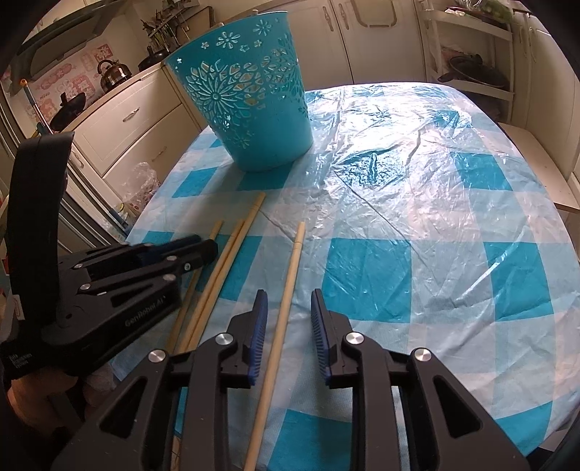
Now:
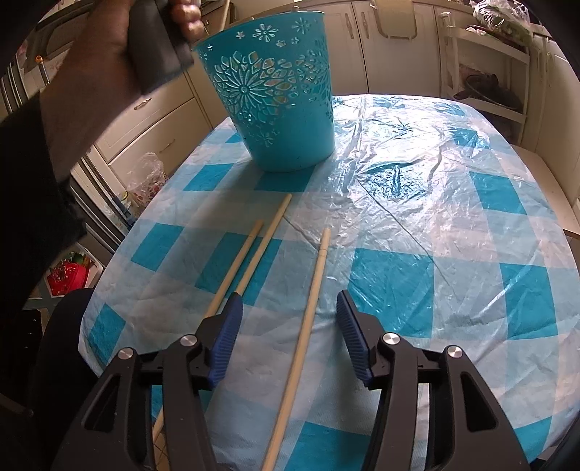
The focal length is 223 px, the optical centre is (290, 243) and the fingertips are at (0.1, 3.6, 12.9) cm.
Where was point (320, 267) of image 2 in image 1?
[295, 260]
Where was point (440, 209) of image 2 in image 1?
[418, 192]
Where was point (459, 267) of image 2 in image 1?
[439, 249]
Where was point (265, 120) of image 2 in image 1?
[239, 123]
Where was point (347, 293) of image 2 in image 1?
[318, 290]
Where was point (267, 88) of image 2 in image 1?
[237, 92]
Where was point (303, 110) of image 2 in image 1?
[274, 109]
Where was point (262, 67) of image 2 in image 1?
[230, 73]
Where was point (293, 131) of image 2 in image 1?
[267, 130]
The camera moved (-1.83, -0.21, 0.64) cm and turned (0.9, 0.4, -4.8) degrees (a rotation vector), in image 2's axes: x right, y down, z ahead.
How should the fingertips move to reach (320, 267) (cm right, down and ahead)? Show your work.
In image 1: (295, 260)
Lens distortion: small
Corrected for the turn = (295, 260) rotated by (-0.9, -0.4, 4.8) degrees = (292, 264)
Shift in x = 292 − 320 = -28 px
Pixels from centre = 292 − 290 = 2 px
Depth = (focal length × move right − pixels from centre × move ahead) / shift = (223 × (-1.83) − 2 × 0.64) / (-28) = (-408.09 − 1.28) / (-28) = -409.37 / (-28) = 14.6 cm
Right of the camera = (x − centre x) × depth / focal length = (320 − 290) × 14.6 / 223 = 2.0 cm
Down from the camera = (y − centre y) × depth / focal length = (267 − 243) × 14.6 / 223 = 1.6 cm
Offset = (right, down, depth) − fingertips = (2.0, 1.6, 14.6) − (0.1, 3.6, 12.9) = (1.9, -2.0, 1.7) cm
Between the fingers? no
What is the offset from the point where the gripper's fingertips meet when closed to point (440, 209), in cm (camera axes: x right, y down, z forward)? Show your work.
In image 1: (418, 192)
Lens distortion: too large to triangulate
Depth ≈ 15.8 cm
Right of the camera ≈ 12.8 cm
Down from the camera ≈ -2.9 cm
Offset = (right, down, depth) − fingertips = (12.8, -2.9, 15.8) − (0.1, 3.6, 12.9) = (12.7, -6.5, 2.9) cm
Between the fingers? no
